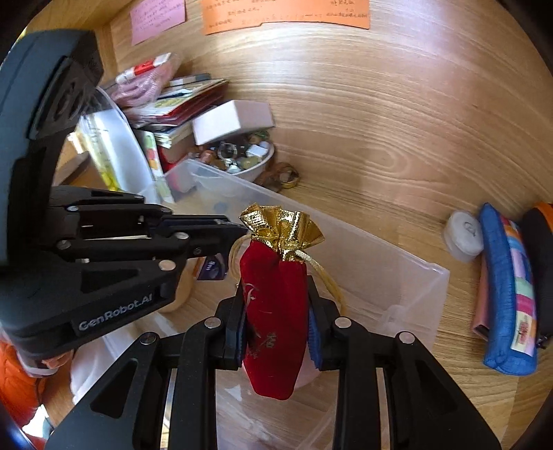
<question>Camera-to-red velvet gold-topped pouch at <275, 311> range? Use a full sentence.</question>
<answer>The distance from the camera to the red velvet gold-topped pouch at <275, 311> is 8.6 cm.</answer>
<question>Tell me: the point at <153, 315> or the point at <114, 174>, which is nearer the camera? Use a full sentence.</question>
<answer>Of the point at <153, 315> and the point at <114, 174>, the camera is closer to the point at <153, 315>.</answer>
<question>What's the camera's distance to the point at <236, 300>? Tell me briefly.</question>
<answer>The depth of the point at <236, 300> is 9.2 cm.</answer>
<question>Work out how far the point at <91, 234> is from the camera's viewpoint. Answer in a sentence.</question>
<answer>The distance from the camera to the point at <91, 234> comes out to 8.7 cm.</answer>
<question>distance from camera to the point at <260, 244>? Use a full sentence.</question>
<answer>Seen from the camera, the point at <260, 244> lies at a depth of 10.6 cm.</answer>
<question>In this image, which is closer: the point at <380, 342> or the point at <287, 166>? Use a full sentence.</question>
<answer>Out of the point at <380, 342> and the point at <287, 166>, closest to the camera is the point at <380, 342>.</answer>
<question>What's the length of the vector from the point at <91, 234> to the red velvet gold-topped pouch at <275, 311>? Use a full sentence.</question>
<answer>The direct distance between the point at <91, 234> and the red velvet gold-topped pouch at <275, 311> works out to 10.8 cm.</answer>
